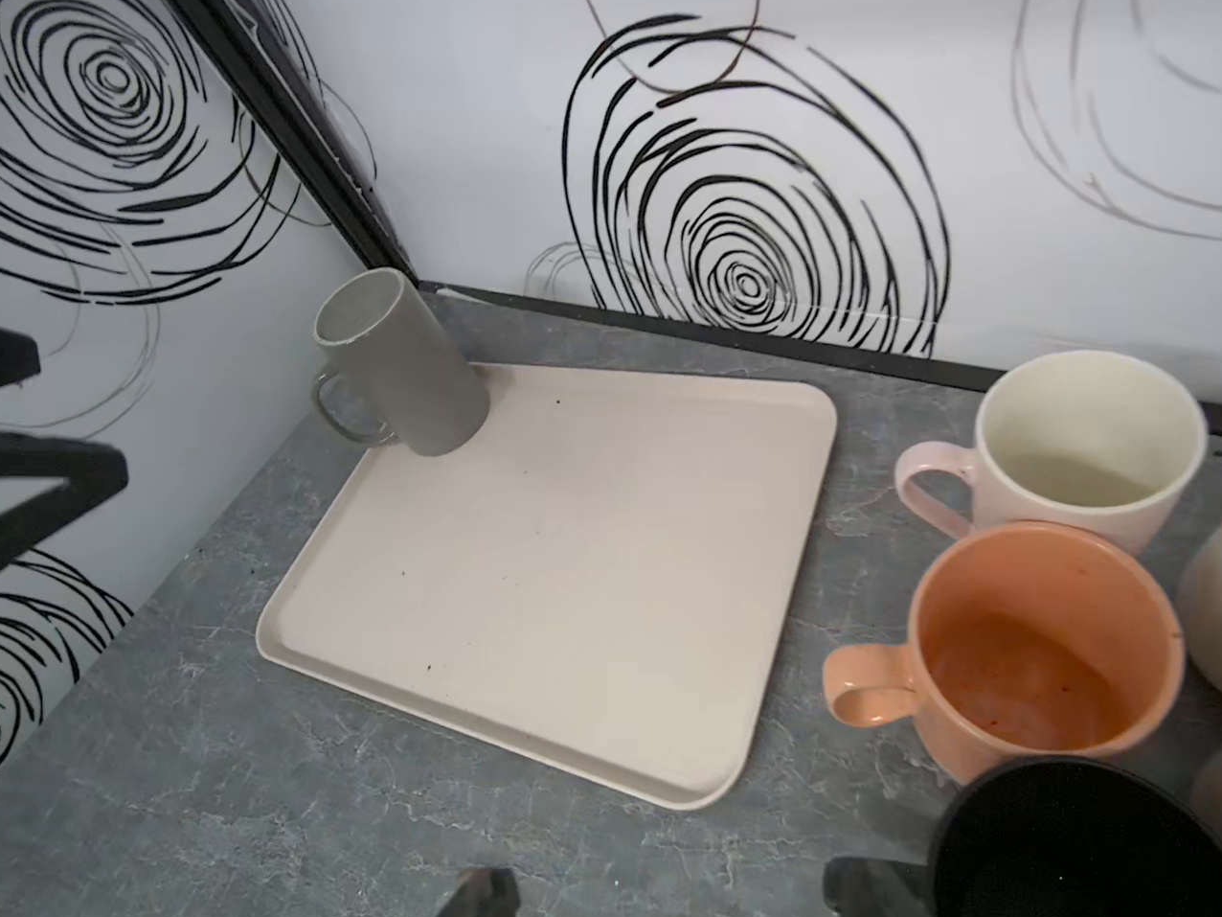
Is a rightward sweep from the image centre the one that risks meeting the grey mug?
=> no
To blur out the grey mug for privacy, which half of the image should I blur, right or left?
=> left
